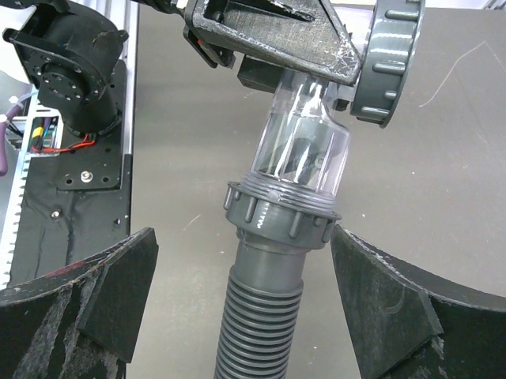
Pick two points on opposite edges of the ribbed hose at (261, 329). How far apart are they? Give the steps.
Physical size ≈ 4.1 cm
Endpoints: (222, 322), (292, 336)
Apparent size = sqrt((292 - 222)^2 + (336 - 322)^2) = 71 px
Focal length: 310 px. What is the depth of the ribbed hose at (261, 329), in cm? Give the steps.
Distance = focal length * physical size / apparent size = 310 * 4.1 / 71 = 17.9 cm
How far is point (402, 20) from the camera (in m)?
0.147
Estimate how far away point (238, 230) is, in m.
0.173
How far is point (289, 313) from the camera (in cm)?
17.2
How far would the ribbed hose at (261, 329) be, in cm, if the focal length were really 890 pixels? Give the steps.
Distance = focal length * physical size / apparent size = 890 * 4.1 / 71 = 51.4 cm
